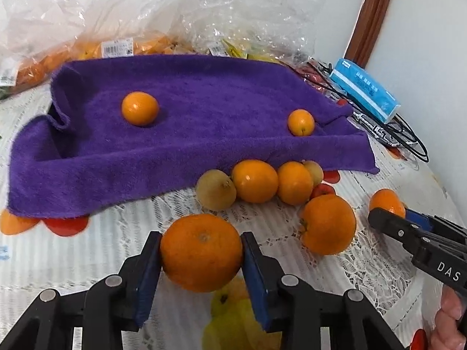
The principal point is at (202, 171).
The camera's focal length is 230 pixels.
### Determine the vector, in centimetres, from the camera's origin to the blue tissue pack, with components along x right, y forward, z up.
(30.1, 35.4, 20.9)

